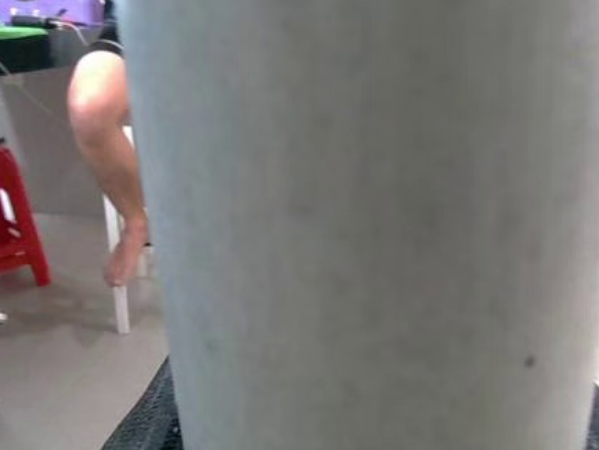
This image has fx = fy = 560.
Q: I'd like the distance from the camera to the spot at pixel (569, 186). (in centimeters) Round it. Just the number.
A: 5
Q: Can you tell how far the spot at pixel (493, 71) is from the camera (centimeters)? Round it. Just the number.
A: 4
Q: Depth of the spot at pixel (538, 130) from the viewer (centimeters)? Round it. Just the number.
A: 5
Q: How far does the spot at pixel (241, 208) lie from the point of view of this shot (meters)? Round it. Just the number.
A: 0.05
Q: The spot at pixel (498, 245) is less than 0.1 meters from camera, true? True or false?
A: true
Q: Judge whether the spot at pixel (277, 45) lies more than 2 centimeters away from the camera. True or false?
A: true
